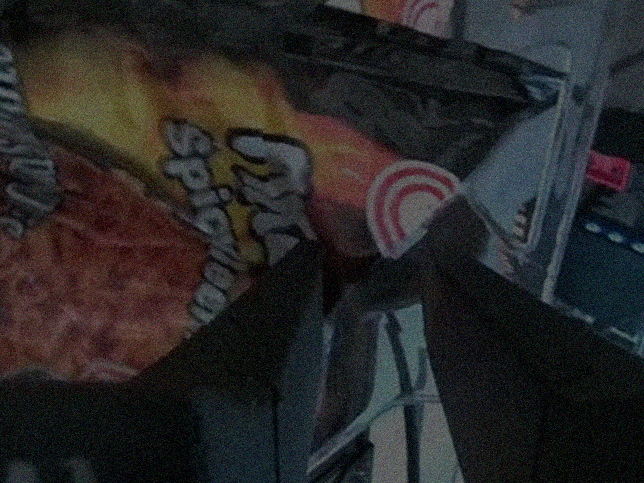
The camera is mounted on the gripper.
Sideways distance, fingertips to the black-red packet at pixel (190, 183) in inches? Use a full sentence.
Taken left-right from the claw, the black-red packet at pixel (190, 183) is located 1.4in to the left.
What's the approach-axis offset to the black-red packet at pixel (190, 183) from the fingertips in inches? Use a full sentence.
Looking down the gripper's axis, the fingertips are behind the black-red packet at pixel (190, 183) by 0.2in.
